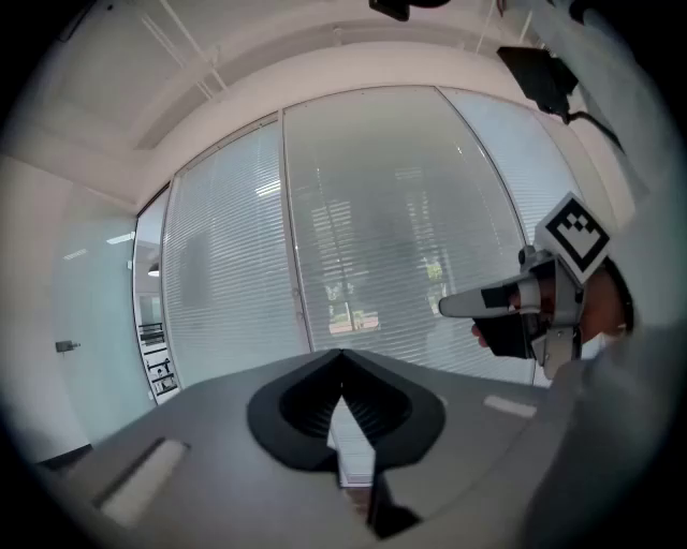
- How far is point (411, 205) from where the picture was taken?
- 0.485 meters
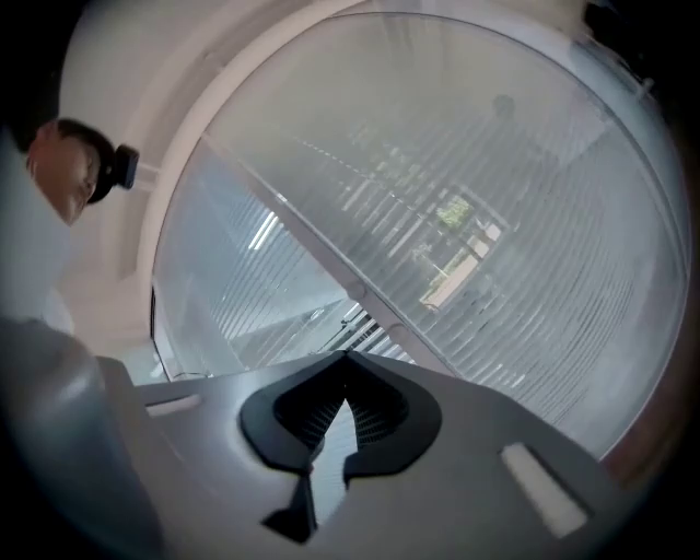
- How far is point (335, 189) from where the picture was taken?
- 0.254 meters
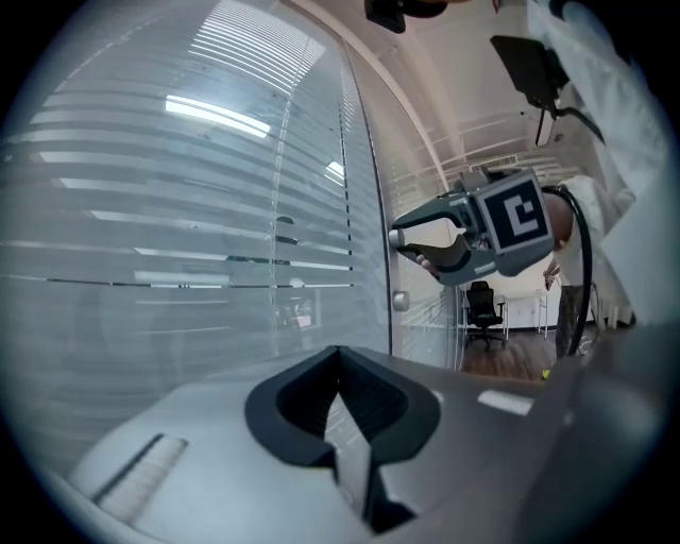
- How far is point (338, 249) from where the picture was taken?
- 0.168 meters
